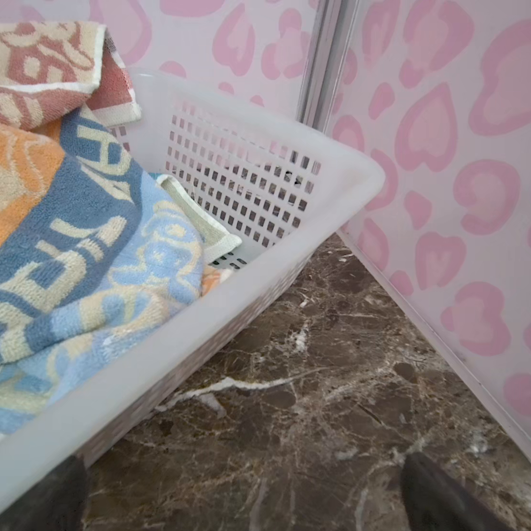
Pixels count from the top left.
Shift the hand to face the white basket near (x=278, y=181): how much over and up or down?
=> right by 3.2cm, up by 4.2cm
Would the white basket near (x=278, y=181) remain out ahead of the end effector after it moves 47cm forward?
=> no
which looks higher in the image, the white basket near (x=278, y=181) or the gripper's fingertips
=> the white basket near (x=278, y=181)
